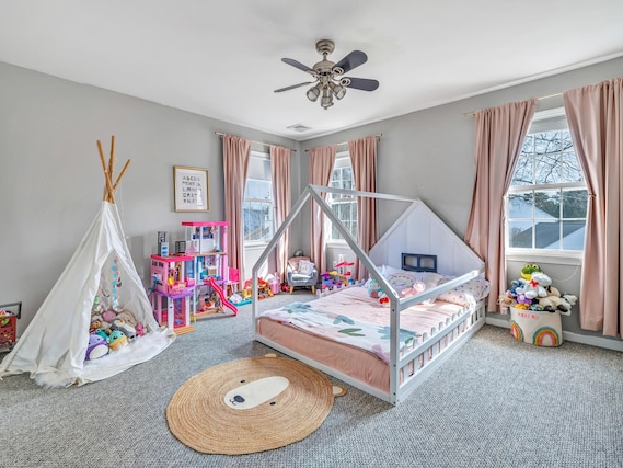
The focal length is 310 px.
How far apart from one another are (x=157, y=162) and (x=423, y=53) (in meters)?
3.08

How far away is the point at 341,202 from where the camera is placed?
4.98 metres

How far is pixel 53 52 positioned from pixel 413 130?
374cm

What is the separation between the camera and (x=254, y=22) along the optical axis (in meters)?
2.24

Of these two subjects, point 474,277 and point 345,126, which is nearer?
point 474,277

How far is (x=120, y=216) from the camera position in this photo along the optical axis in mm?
3491

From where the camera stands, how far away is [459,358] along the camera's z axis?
2630mm

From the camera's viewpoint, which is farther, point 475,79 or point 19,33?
point 475,79

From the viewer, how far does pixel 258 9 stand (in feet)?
6.88

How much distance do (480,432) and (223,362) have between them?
187 centimetres

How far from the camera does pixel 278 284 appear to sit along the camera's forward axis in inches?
193

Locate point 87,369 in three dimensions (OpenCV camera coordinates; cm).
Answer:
(-171, 104, 239)

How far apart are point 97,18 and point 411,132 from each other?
3345mm

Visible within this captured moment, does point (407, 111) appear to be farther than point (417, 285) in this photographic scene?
Yes

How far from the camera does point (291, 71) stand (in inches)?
116

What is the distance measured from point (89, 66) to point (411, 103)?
11.0 ft

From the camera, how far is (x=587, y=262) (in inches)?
111

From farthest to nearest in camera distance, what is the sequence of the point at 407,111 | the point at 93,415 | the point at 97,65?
the point at 407,111
the point at 97,65
the point at 93,415

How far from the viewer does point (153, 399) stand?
2065mm

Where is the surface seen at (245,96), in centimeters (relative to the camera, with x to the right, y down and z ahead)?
(-75, -156, 357)

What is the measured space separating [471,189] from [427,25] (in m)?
1.88

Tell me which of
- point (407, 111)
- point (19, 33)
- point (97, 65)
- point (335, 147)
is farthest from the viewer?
point (335, 147)

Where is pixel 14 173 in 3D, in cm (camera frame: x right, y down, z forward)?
(-269, -55, 284)
